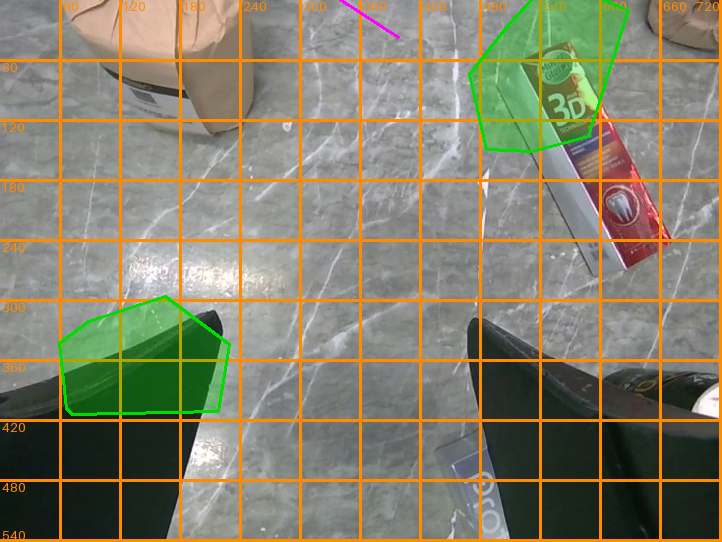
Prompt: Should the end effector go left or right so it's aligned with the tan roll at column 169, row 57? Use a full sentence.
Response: Aligning the TCP with the tan roll at column 169, row 57 requires a shift to the left.

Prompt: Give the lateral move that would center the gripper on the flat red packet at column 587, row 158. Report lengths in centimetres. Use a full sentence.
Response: With respect to the gripper tips, the lateral displacement of the flat red packet at column 587, row 158 is 19.4 cm to the right.

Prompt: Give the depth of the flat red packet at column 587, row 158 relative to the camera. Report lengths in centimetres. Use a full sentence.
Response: Measured from the camera, the flat red packet at column 587, row 158 is 36.7 cm away.

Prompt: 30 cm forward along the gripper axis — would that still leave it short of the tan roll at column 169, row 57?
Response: No.

